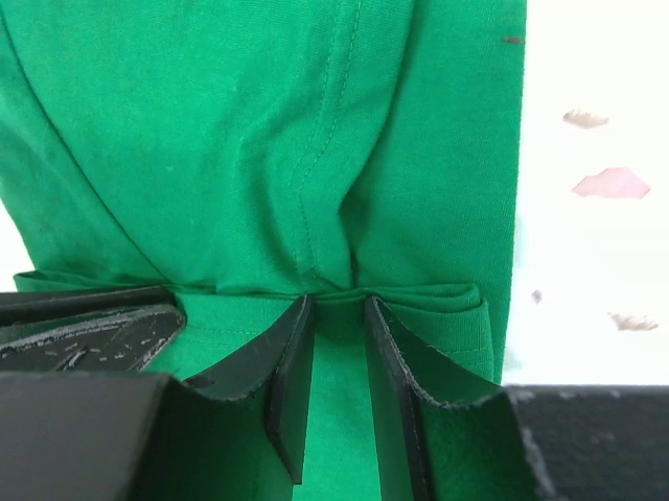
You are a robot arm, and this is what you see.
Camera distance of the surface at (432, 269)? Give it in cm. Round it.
~13cm

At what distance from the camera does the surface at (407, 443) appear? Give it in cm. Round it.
~6cm

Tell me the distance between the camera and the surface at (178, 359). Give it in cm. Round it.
~18cm

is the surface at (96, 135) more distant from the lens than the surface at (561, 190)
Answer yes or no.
Yes

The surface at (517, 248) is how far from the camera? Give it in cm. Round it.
~13cm

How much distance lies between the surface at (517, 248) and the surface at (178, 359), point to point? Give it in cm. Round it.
~15cm

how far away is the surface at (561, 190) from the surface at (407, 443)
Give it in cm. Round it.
~9cm

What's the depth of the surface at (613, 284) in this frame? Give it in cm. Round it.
~12cm

